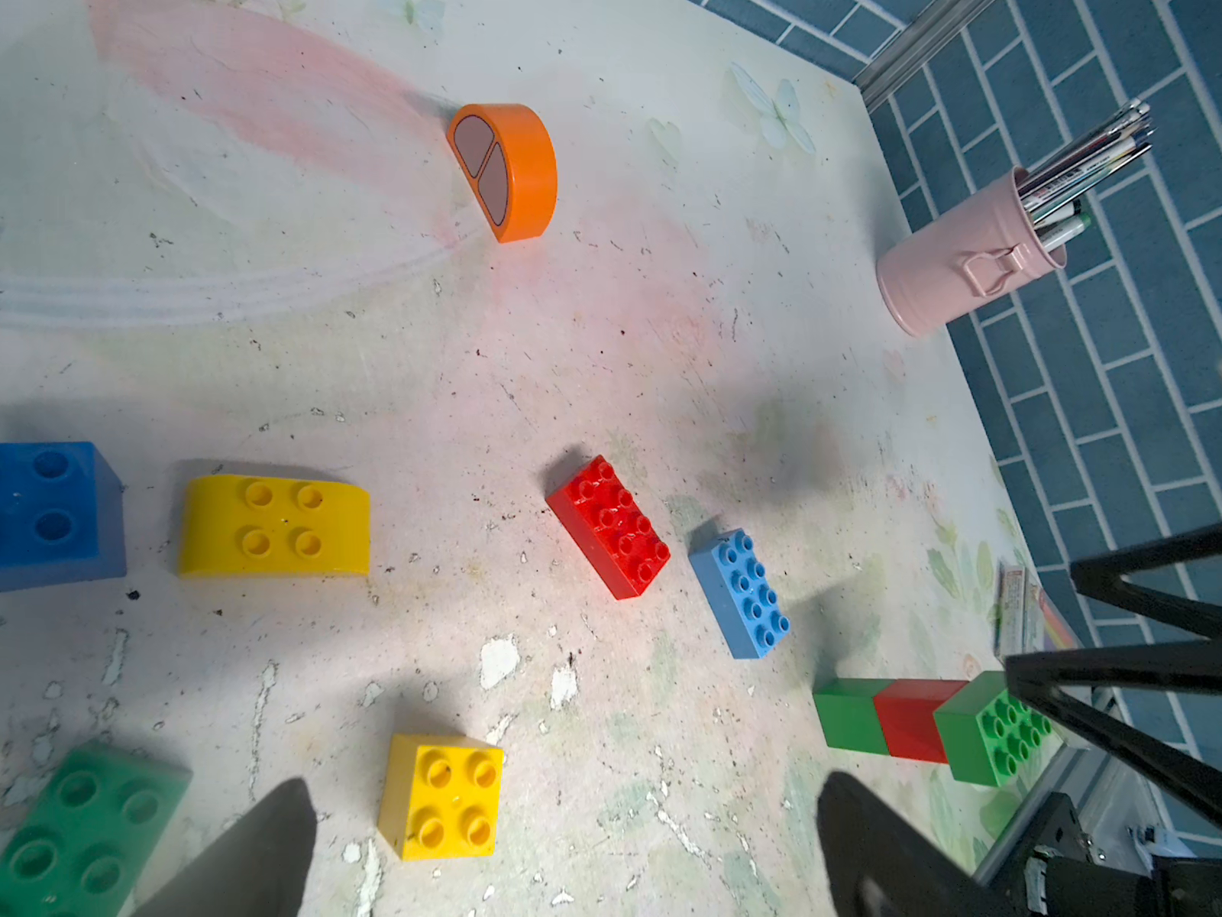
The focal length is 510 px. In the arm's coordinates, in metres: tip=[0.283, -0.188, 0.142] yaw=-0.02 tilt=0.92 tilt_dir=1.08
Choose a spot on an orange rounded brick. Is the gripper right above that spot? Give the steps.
Orange rounded brick: pixel (506, 170)
Where the gripper would land: (401, 727)
Error right in the picture ≈ 0.023 m
Error up in the picture ≈ 0.248 m
Picture right, in the arm's axes = (cos(yaw), sin(yaw)) = (cos(-0.02), sin(-0.02)) = (1.000, -0.020)
Picture up, in the arm's axes = (-sin(yaw), cos(yaw)) = (0.020, 1.000)
Move = error right · picture right + error up · picture up = 0.023 · (1.000, -0.020) + 0.248 · (0.020, 1.000) = (0.028, 0.248) m
New position = tip + move = (0.283, -0.188) + (0.028, 0.248) = (0.311, 0.060) m
Length of the move = √(0.028² + 0.248²) = 0.250 m
Lined up (within 0.02 m)? 0.250 ≥ 0.02, so no
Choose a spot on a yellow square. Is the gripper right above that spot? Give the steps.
Yellow square: pixel (442, 794)
Where the gripper would land: (401, 727)
Error right in the picture ≈ 0.008 m
Error up in the picture ≈ -0.017 m
Picture right, in the arm's axes = (cos(yaw), sin(yaw)) = (cos(-0.02), sin(-0.02)) = (1.000, -0.020)
Picture up, in the arm's axes = (-sin(yaw), cos(yaw)) = (0.020, 1.000)
Move = error right · picture right + error up · picture up = 0.008 · (1.000, -0.020) + (-0.017) · (0.020, 1.000) = (0.008, -0.017) m
New position = tip + move = (0.283, -0.188) + (0.008, -0.017) = (0.291, -0.205) m
Length of the move = √(0.008² + (-0.017)²) = 0.019 m
Lined up (within 0.02 m)? 0.019 < 0.02, so yes
